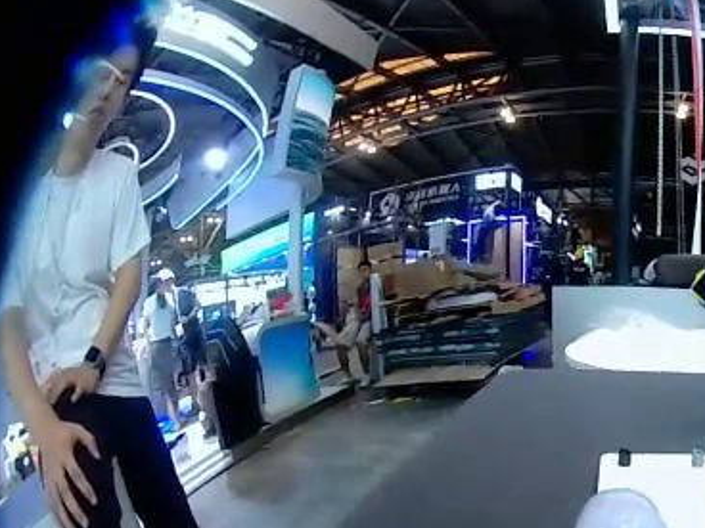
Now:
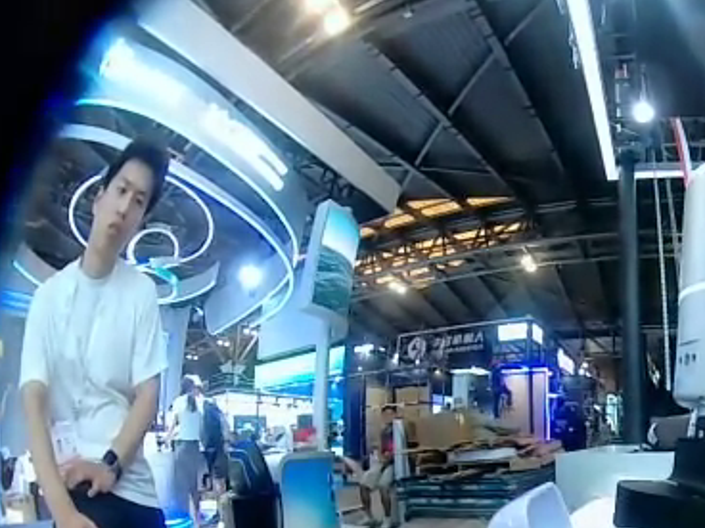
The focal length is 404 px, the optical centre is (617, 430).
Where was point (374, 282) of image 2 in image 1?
[342, 145]
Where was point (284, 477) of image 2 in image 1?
[262, 348]
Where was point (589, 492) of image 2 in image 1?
[586, 324]
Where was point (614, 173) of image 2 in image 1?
[616, 26]
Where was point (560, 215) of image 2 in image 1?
[544, 68]
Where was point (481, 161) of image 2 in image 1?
[461, 17]
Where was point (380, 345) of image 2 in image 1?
[351, 205]
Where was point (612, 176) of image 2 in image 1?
[613, 29]
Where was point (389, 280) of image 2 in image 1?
[359, 141]
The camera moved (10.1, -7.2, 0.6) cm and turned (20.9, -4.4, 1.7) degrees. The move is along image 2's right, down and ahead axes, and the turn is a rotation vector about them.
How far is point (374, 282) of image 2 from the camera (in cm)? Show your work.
In image 1: (342, 145)
Lens distortion: too large to triangulate
Depth ≈ 528.7 cm
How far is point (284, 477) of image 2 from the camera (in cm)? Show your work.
In image 1: (262, 348)
Lens distortion: too large to triangulate
Depth ≈ 203.9 cm
